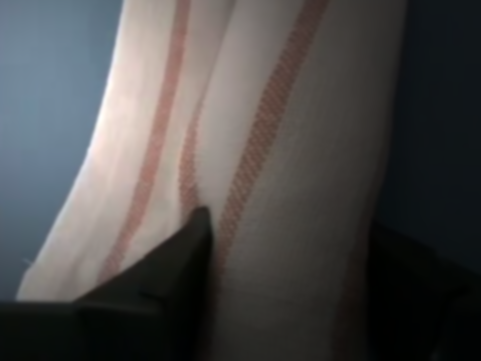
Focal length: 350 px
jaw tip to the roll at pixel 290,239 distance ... 2.8 centimetres
